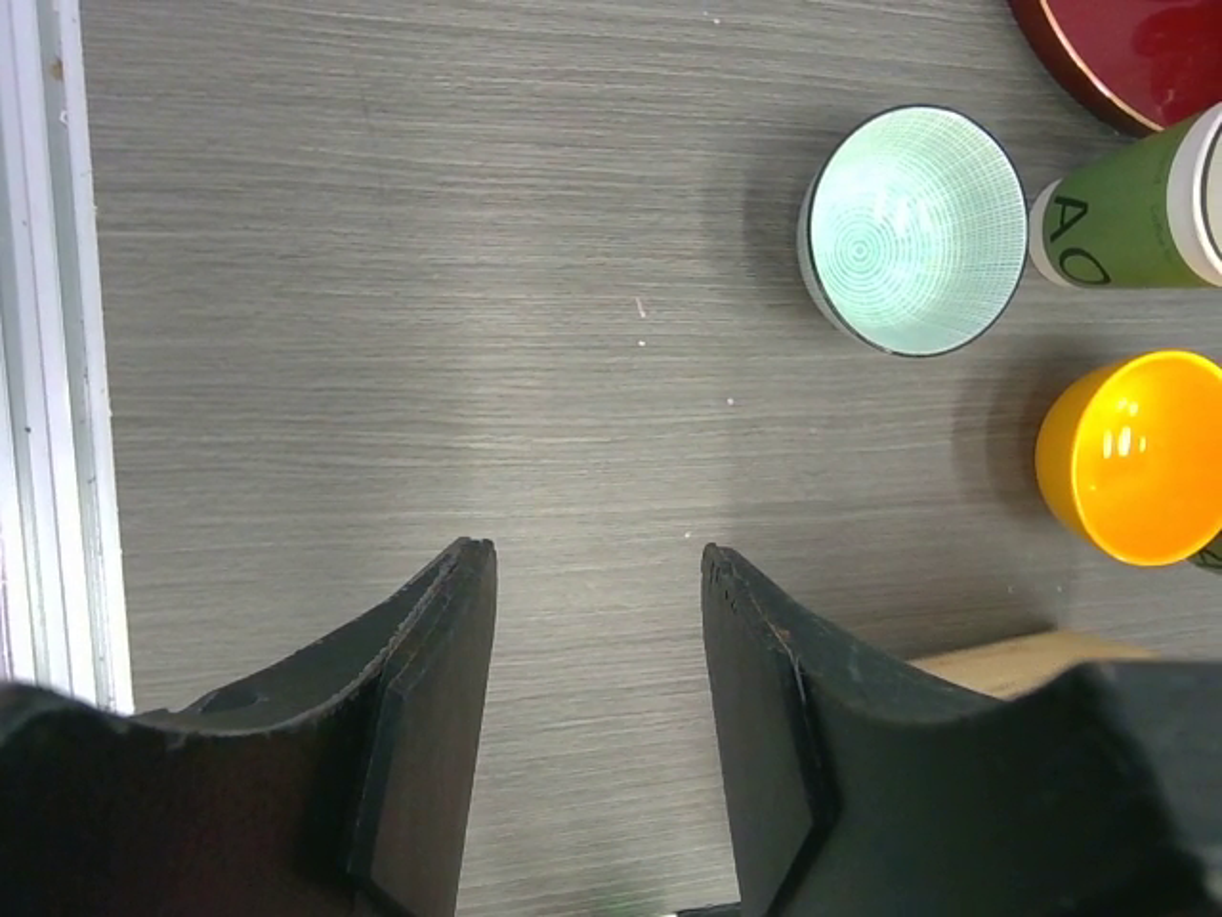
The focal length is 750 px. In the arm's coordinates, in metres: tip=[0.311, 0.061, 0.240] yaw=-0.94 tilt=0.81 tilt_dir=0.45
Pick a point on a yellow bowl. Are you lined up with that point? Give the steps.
Yellow bowl: pixel (1131, 438)
Going straight down, the gripper lands at: (512, 463)
Gap right in the image ≈ 0.344 m
Gap up in the image ≈ 0.011 m
Image right, in the arm's axes = (cos(yaw), sin(yaw)) = (cos(-0.94), sin(-0.94)) = (0.590, -0.808)
Image up, in the arm's axes = (-sin(yaw), cos(yaw)) = (0.808, 0.590)
Move = gap right * image right + gap up * image up = 0.344 * (0.590, -0.808) + 0.011 * (0.808, 0.590) = (0.212, -0.271) m
New position = tip + move = (0.311, 0.061) + (0.212, -0.271) = (0.523, -0.210) m
Length of the move = sqrt(0.212^2 + (-0.271)^2) = 0.344 m
Lined up (within 0.02 m)? 0.344 >= 0.02, so no
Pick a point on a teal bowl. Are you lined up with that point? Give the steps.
Teal bowl: pixel (913, 211)
Going straight down, the gripper lands at: (512, 463)
Gap right in the image ≈ 0.203 m
Gap up in the image ≈ 0.128 m
Image right, in the arm's axes = (cos(yaw), sin(yaw)) = (cos(-0.94), sin(-0.94)) = (0.590, -0.808)
Image up, in the arm's axes = (-sin(yaw), cos(yaw)) = (0.808, 0.590)
Move = gap right * image right + gap up * image up = 0.203 * (0.590, -0.808) + 0.128 * (0.808, 0.590) = (0.223, -0.089) m
New position = tip + move = (0.311, 0.061) + (0.223, -0.089) = (0.534, -0.028) m
Length of the move = sqrt(0.223^2 + (-0.089)^2) = 0.240 m
Lined up (within 0.02 m)? 0.240 >= 0.02, so no
